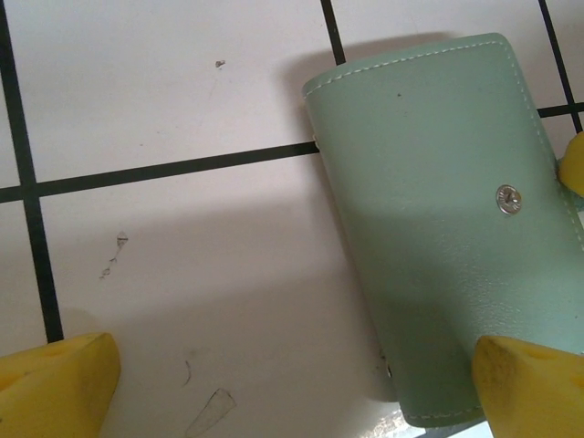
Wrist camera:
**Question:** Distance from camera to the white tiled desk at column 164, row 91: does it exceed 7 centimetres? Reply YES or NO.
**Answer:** YES

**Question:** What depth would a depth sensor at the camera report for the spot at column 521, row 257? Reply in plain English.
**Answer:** 10.7 centimetres or so.

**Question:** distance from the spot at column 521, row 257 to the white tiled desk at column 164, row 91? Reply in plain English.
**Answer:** About 11.8 centimetres apart.

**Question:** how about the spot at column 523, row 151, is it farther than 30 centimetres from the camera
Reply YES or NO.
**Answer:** NO

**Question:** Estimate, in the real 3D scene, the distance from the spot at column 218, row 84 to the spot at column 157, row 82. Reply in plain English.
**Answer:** Roughly 1.8 centimetres.

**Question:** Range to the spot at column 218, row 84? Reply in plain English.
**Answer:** Around 11.3 centimetres.

